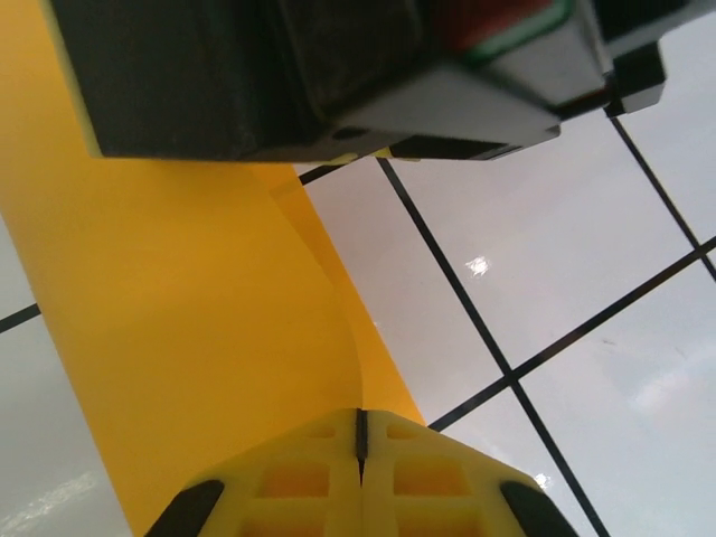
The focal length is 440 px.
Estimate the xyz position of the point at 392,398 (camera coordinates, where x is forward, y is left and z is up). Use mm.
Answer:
(153, -12, -44)

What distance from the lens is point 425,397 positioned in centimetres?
15.5

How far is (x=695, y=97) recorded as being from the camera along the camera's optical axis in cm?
19.5

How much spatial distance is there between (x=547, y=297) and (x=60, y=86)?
0.625 ft

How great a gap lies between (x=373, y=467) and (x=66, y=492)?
119mm

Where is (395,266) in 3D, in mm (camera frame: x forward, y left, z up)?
(162, -14, 2)

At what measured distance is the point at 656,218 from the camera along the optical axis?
0.593 feet

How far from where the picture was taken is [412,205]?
6.57 inches

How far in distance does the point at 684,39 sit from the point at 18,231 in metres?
0.281

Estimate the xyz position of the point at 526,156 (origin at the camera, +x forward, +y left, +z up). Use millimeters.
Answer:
(178, -69, 46)

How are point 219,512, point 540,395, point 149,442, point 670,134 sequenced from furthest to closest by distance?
point 670,134, point 540,395, point 149,442, point 219,512

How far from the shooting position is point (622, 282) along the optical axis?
0.173 metres

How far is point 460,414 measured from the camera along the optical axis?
0.155 m

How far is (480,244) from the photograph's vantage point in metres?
0.168

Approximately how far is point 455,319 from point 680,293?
0.314 ft

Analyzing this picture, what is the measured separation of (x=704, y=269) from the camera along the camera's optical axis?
0.589ft

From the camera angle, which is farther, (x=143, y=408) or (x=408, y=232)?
(x=408, y=232)

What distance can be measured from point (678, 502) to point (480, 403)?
83 mm

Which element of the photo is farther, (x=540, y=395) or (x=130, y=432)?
(x=540, y=395)

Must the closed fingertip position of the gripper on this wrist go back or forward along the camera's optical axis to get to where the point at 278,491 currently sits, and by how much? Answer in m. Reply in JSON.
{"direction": "back", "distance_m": 0.023}

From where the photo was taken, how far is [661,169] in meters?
0.186

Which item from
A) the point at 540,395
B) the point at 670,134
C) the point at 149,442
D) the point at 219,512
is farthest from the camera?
the point at 670,134

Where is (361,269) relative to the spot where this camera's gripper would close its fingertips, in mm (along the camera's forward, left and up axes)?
(66, -1, 35)

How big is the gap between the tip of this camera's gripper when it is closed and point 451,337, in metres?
0.075

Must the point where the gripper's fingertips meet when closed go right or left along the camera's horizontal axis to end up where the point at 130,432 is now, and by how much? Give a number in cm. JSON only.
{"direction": "left", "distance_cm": 7.1}

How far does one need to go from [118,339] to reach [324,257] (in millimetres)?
72

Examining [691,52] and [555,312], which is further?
[691,52]
